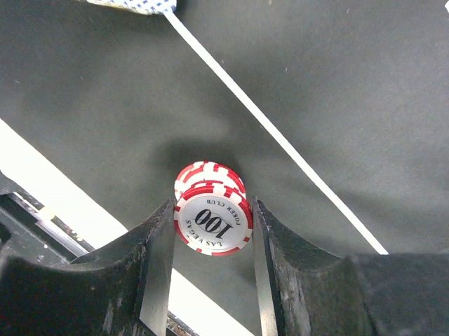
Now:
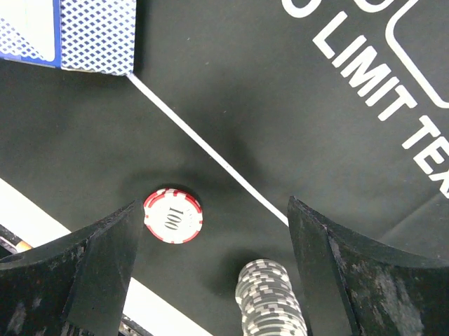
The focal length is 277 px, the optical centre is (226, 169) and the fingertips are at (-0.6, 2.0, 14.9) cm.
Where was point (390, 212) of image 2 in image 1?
out of view
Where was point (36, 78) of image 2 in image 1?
[57, 15]
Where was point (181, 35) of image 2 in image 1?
out of view
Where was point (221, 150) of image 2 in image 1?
[274, 118]
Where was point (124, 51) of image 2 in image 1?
out of view
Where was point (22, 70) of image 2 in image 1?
[42, 3]
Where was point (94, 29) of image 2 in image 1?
out of view
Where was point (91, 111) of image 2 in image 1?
[122, 61]
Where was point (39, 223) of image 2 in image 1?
[62, 190]
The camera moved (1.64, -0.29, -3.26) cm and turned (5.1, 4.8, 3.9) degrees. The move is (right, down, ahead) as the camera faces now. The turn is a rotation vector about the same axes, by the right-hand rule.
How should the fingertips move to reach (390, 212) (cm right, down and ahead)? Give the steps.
Same point in image 1: out of view, so can't triangulate
Depth by eye: about 20.1 cm
Right of the camera: about 12.1 cm
Down from the camera: about 3.1 cm
From the fingertips = (right, down, depth) - fingertips = (12.1, 3.1, 20.1) - (-0.6, 2.0, 14.9) = (12.7, 1.1, 5.2) cm
Between the fingers? no
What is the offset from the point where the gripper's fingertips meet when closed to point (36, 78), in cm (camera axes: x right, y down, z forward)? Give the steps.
Same point in image 1: (57, 15)
Lens distortion: small
Without the rotation = (57, 15) rotated by (-5.1, -4.8, -3.9) degrees = (22, 51)
Disparity in y = 51 - 78 = -27 px
Pixels from centre = 51 - 169 = -118 px
Depth = (focal length * move down - pixels from centre * move ahead) / disparity = (277 * (-0.29) - (-118) * (-3.26)) / (-27) = (-80.33 - 384.68) / (-27) = -465.01 / (-27) = 17.2 cm
Right of the camera: about -12.0 cm
Down from the camera: about -5.7 cm
From the fingertips = (right, down, depth) - fingertips = (-12.0, -5.7, 17.2) - (-0.6, 2.0, 14.9) = (-11.4, -7.7, 2.3) cm
Between the fingers? no
